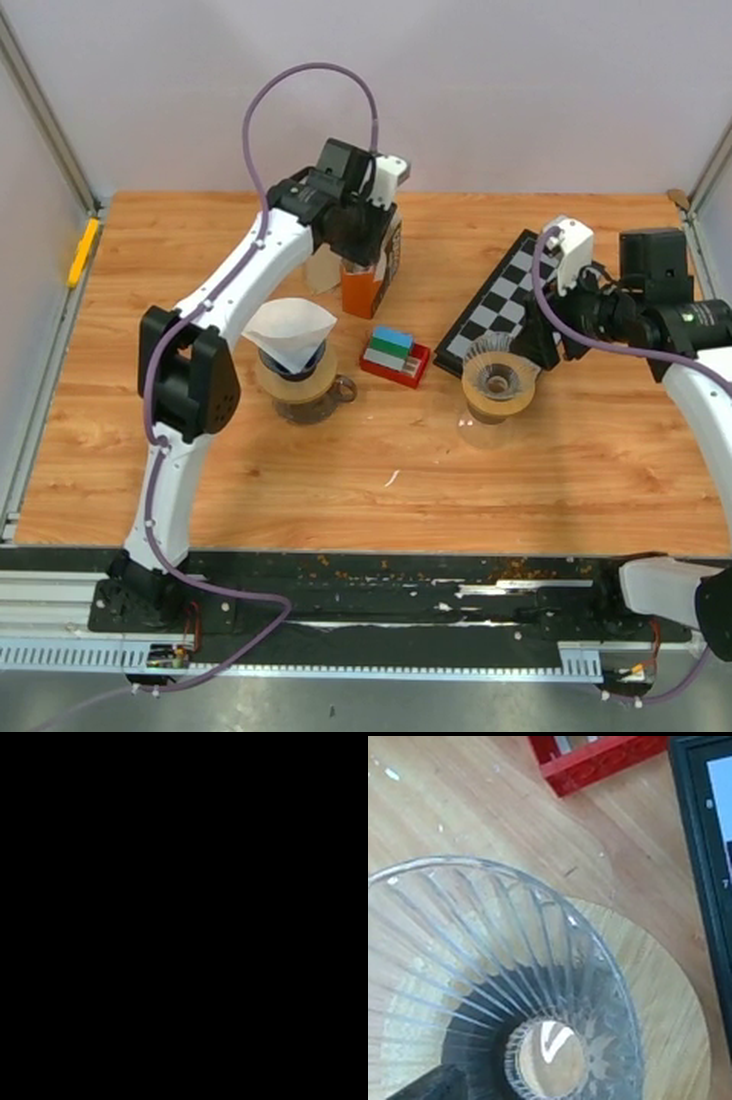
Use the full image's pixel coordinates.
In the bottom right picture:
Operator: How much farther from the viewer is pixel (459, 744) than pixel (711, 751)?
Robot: 6.9 centimetres
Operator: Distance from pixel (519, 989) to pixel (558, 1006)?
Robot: 1.2 centimetres
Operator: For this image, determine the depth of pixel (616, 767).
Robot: 38.0 centimetres
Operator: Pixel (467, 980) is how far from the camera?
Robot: 22.3 centimetres
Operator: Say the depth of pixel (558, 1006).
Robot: 22.6 centimetres
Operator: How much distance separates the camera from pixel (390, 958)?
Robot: 21.1 centimetres
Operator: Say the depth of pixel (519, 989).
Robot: 22.6 centimetres
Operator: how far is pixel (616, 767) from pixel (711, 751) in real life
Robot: 5.5 centimetres
